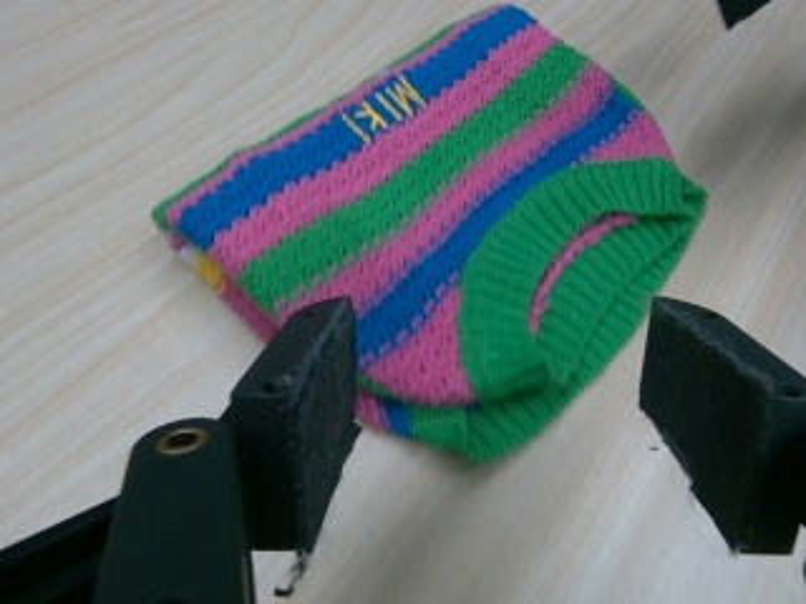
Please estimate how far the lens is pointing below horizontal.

59 deg

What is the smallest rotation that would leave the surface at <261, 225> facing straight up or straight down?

7 deg

